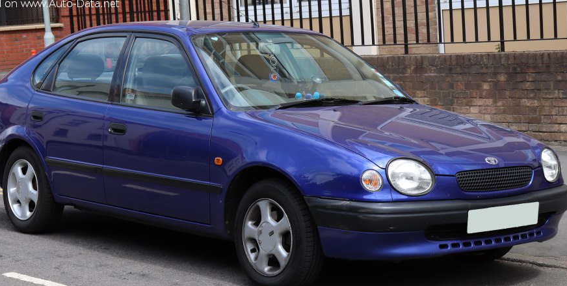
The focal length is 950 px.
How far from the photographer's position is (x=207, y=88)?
5.79 m

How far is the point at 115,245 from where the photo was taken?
6724mm

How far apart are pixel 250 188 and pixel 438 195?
1088 mm

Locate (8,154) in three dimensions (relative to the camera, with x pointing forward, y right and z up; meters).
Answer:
(7.24, -2.11, -0.08)

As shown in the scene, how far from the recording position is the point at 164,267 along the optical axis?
6.01 m

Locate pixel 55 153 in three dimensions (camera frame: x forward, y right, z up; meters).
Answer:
(6.65, -1.61, -0.07)

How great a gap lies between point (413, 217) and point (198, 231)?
1.52 m

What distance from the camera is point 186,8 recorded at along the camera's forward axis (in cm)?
1025

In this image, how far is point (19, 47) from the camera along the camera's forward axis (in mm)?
30088

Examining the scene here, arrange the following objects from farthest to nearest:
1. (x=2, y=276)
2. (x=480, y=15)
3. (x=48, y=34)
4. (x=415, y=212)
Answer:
(x=48, y=34) > (x=480, y=15) > (x=2, y=276) > (x=415, y=212)

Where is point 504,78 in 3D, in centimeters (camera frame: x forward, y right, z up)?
(1028, 239, 70)

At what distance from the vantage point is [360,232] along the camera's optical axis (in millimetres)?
4893

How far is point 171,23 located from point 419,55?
4.99 m

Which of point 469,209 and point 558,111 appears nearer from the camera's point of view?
point 469,209

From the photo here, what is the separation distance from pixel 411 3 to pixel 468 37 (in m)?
1.30

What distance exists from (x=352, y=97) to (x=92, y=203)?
75.8 inches

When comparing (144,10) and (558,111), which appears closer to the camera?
(558,111)

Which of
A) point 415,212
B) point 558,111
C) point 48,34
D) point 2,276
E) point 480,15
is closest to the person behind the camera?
point 415,212

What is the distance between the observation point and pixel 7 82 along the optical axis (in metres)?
7.34

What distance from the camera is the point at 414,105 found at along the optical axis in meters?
6.31

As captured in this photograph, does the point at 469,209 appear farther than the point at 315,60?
No

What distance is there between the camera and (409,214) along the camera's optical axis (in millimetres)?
4854

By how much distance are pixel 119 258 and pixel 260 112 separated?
149 cm
